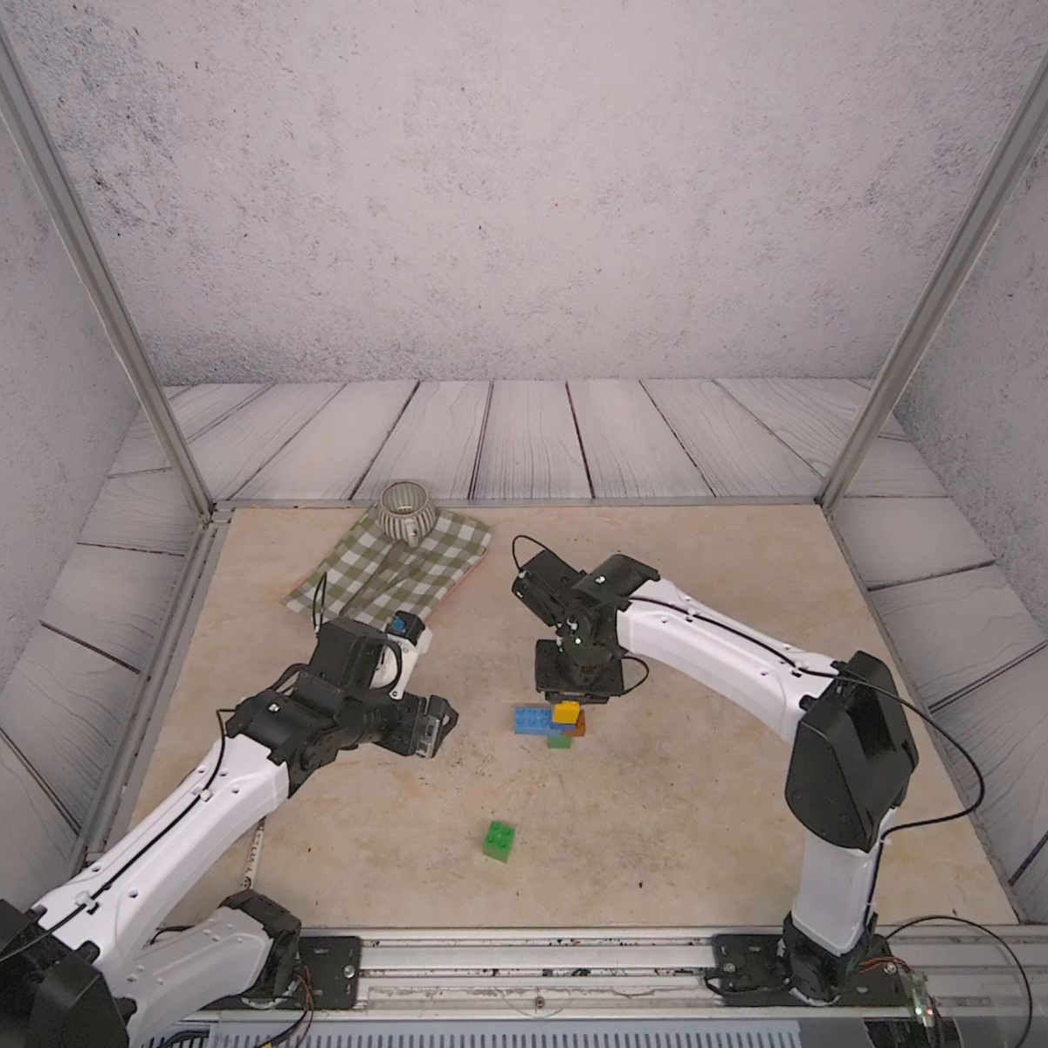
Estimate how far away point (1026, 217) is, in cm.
81.5
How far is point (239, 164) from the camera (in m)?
0.837
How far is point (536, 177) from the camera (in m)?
0.852
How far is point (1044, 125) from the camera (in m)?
0.776
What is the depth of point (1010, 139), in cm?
79.9
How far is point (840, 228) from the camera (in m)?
0.899
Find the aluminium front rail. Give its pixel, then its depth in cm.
(446, 981), 75.1 cm
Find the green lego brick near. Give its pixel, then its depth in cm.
(499, 840), 81.2 cm
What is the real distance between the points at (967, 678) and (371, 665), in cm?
84.1
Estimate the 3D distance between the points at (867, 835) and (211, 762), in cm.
49.7
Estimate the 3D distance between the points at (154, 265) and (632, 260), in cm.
67.6
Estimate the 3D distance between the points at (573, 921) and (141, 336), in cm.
101.9
